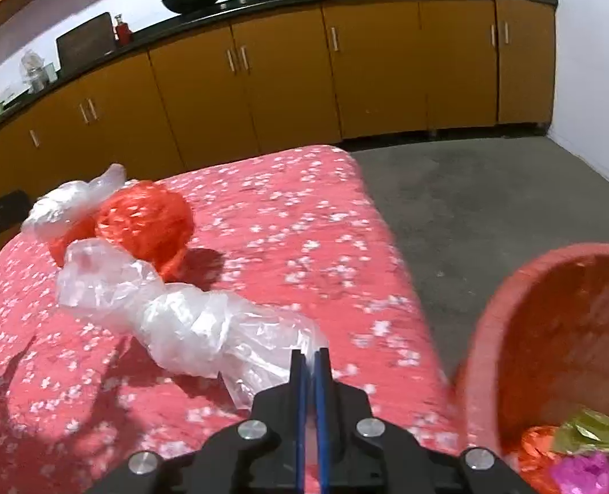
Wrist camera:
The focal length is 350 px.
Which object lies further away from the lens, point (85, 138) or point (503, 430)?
Point (85, 138)
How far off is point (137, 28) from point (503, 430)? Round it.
7 feet
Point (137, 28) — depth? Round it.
5 feet
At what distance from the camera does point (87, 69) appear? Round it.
4 feet
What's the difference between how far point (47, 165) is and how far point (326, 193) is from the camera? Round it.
4 feet
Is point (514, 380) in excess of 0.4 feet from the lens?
Yes
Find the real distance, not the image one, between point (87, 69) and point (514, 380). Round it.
6 feet
